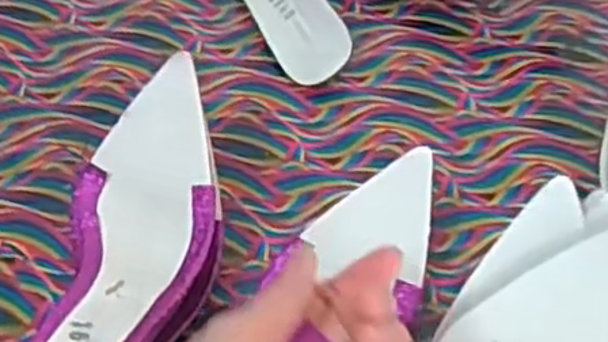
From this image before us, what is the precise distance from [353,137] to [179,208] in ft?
0.53

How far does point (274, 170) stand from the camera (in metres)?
0.58

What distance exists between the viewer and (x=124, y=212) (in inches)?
19.08

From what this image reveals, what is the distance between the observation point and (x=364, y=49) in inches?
26.02

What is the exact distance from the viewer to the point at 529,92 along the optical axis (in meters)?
0.64

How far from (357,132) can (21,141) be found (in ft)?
0.74

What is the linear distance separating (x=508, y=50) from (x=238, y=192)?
0.799 ft

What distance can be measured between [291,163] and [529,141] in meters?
0.16

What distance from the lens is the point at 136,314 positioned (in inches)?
17.69

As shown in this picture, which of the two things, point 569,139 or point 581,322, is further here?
point 569,139

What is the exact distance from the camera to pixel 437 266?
53.1 centimetres

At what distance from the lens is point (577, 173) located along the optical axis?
1.906 feet

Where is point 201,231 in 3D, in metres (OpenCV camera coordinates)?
(-0.056, 0.033, 0.480)

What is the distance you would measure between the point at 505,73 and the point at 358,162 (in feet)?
0.46

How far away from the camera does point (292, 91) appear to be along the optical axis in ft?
2.07

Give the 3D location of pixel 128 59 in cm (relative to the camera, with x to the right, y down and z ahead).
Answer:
(-12.9, -8.2, 64.8)

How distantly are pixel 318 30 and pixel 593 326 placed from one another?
0.29 meters

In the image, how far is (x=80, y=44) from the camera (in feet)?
2.14

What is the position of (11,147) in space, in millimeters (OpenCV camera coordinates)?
(-194, -16, 582)
